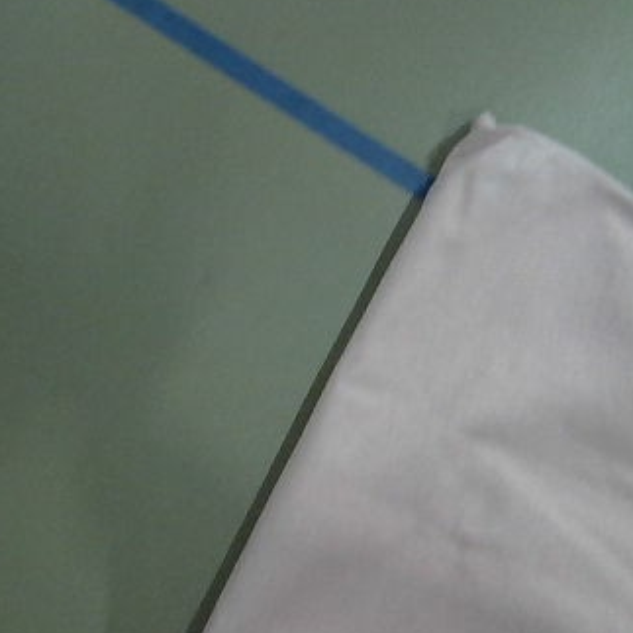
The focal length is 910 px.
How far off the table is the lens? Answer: About 27.3 cm.
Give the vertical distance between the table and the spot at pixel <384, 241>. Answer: About 0.0 cm.
